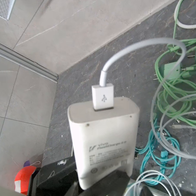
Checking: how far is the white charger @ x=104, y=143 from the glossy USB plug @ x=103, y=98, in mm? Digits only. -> 27
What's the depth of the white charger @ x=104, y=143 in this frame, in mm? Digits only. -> 86
